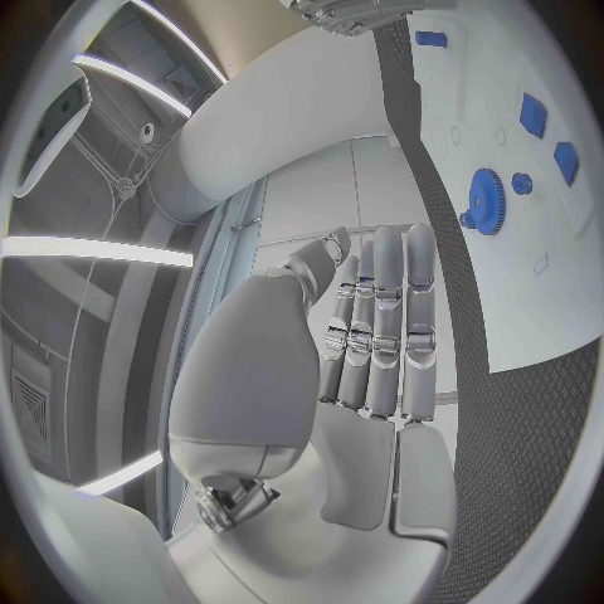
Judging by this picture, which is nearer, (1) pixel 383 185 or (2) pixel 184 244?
(1) pixel 383 185

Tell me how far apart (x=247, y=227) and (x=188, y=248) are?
0.673m

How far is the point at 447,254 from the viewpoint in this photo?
25.7 centimetres

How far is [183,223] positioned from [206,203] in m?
0.468

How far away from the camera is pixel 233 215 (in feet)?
5.407

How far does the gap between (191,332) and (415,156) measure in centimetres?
184.4

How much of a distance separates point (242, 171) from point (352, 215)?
891 millimetres

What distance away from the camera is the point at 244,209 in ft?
5.474

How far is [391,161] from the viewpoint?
3.593 ft

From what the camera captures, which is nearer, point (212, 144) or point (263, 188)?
point (212, 144)

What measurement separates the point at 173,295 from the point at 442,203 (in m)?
2.055

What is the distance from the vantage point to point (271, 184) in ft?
5.073

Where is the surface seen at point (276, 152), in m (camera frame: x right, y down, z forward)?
(-0.198, -0.842, 1.009)

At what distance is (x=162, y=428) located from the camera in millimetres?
1182

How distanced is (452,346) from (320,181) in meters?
1.345

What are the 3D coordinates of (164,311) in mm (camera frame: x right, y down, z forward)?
(-1460, 59, 1436)

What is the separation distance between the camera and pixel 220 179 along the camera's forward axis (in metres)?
1.191

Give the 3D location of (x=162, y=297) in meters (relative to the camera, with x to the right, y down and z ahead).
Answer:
(-1.455, -0.056, 1.413)

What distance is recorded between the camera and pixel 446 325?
0.758 metres

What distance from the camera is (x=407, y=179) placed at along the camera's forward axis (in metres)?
1.019

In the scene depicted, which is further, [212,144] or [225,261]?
[225,261]
